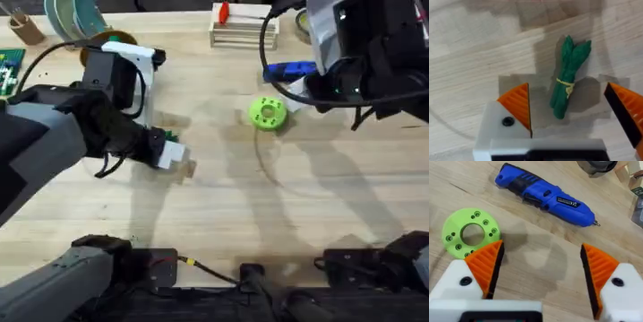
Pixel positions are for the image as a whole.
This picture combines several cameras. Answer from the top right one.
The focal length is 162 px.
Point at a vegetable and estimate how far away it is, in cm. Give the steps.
Pixel: (569, 76)
Edges: (552, 107), (577, 45)
Apparent size = √((577 − 552)² + (107 − 45)²) = 67 px
Physical size ≈ 8.5 cm
Distance from the camera = focal length × physical size / apparent size = 162 × 8.5 / 67 = 20.6 cm
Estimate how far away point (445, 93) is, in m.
0.225
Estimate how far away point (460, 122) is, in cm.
24.0
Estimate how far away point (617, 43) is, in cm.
20.6
